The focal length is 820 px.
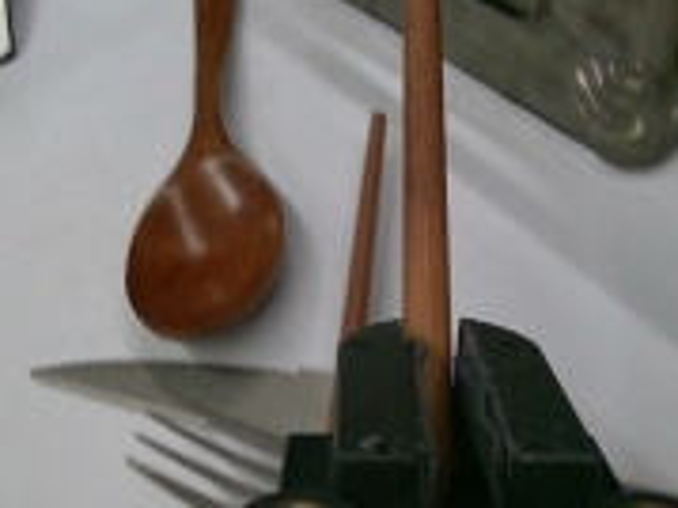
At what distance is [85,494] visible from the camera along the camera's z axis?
18.5 centimetres

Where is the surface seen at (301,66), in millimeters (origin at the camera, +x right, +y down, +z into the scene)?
(-12, -59, 268)

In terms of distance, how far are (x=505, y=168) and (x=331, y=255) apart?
2.07 inches

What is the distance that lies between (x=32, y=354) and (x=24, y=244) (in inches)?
1.63

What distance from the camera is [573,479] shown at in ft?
0.234

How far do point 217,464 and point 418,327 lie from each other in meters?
0.098

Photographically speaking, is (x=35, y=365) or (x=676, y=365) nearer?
(x=676, y=365)

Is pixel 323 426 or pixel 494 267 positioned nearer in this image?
pixel 323 426

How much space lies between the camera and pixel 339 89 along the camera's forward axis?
0.258 meters

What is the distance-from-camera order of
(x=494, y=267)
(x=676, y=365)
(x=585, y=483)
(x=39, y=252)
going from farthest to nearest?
1. (x=39, y=252)
2. (x=494, y=267)
3. (x=676, y=365)
4. (x=585, y=483)

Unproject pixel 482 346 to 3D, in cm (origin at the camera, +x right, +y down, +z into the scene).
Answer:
(1.7, 1.1, 9.4)

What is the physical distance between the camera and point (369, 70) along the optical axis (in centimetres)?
26.0

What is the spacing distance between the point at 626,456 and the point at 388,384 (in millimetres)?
101

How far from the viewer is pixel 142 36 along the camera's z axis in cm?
29.8

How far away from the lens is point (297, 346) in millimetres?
200

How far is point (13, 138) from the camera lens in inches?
10.88

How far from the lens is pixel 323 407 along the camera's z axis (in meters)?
0.185

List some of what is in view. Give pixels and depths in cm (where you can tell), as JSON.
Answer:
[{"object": "fork", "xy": [176, 464], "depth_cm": 18.5}, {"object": "knife", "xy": [172, 388], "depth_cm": 19.8}, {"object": "brown chopstick", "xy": [418, 119]}, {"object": "wooden spoon", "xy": [198, 233], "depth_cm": 21.3}]
